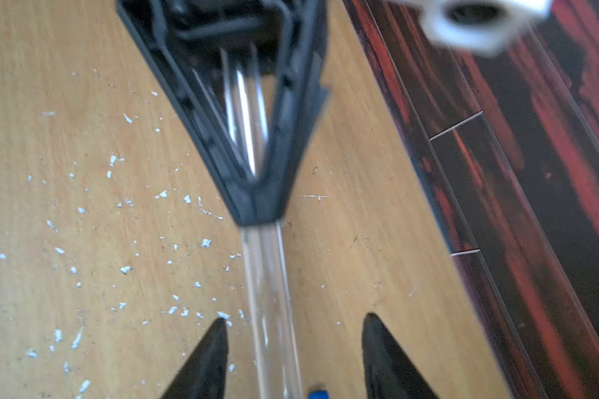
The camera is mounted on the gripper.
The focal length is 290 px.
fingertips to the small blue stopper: 29.5 centimeters
